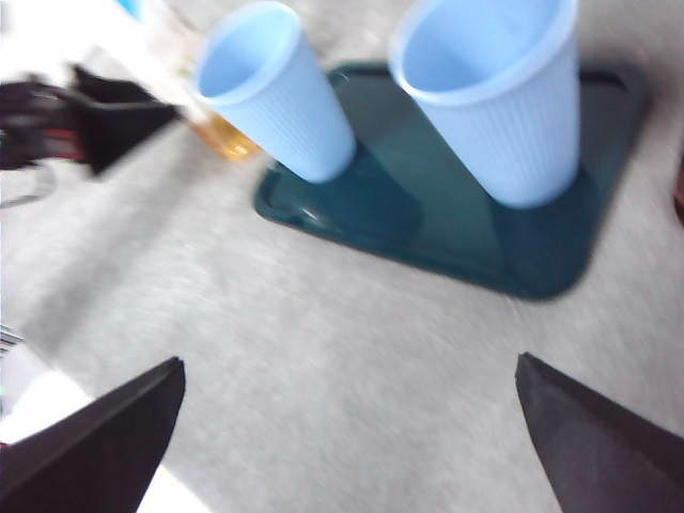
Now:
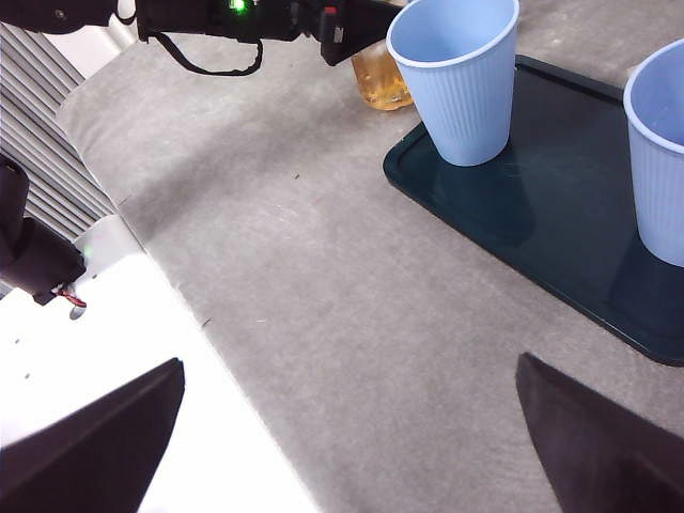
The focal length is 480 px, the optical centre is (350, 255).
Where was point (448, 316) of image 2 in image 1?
[345, 328]
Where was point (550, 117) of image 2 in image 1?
[387, 108]
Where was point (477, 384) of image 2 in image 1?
[386, 384]
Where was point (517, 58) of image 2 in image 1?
[345, 64]
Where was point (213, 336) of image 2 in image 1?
hidden
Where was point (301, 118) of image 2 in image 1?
[172, 185]
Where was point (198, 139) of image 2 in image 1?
[81, 240]
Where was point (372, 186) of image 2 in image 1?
[249, 227]
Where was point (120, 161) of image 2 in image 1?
[13, 288]
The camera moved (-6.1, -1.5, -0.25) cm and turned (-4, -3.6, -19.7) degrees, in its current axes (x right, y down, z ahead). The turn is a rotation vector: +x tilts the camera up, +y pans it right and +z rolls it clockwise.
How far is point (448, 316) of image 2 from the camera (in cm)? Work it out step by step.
In image 1: (345, 328)
Lens distortion: small
With the camera's turn undone = (345, 328) rotated by (4, 3.6, 19.7) degrees = (356, 294)
Shift in x = 356 - 448 = -92 px
Pixels from centre = 356 - 350 = 6 px
Depth = (focal length × move right - pixels from centre × move ahead) / shift = (480 × (-6.1) - 6 × (-0.25)) / (-92) = (-2928 - (-1.5)) / (-92) = -2926.5 / (-92) = 31.8 cm
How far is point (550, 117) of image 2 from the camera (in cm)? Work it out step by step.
In image 1: (387, 108)
Lens distortion: small
With the camera's turn undone = (387, 108) rotated by (4, 3.6, 19.7) degrees = (473, 97)
Shift in x = 473 - 550 = -77 px
Pixels from centre = 473 - 350 = 123 px
Depth = (focal length × move right - pixels from centre × move ahead) / shift = (480 × (-6.1) - 123 × (-0.25)) / (-77) = (-2928 - (-30.75)) / (-77) = -2897.25 / (-77) = 37.6 cm
